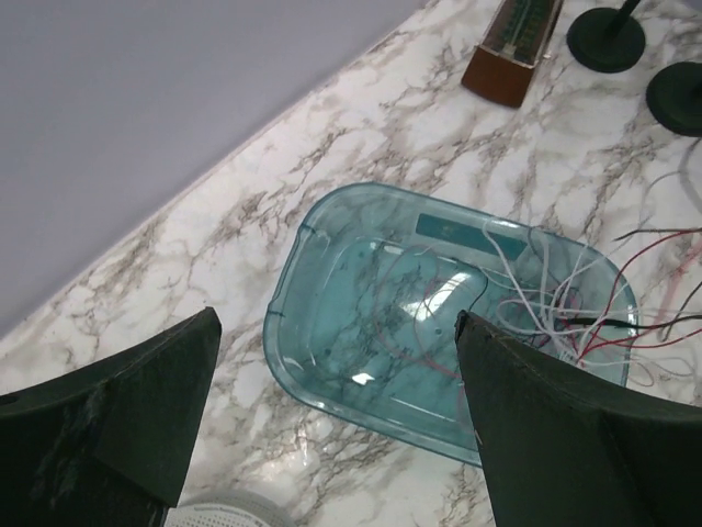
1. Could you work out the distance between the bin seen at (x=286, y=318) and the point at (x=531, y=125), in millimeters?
432 mm
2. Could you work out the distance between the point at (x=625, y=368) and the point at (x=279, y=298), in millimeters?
404 mm
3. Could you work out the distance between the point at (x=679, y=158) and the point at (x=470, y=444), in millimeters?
478 mm
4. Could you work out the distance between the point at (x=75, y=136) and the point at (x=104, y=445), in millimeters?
434 mm
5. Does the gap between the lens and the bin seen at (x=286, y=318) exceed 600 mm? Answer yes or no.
no
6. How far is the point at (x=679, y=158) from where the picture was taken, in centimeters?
58.0 cm
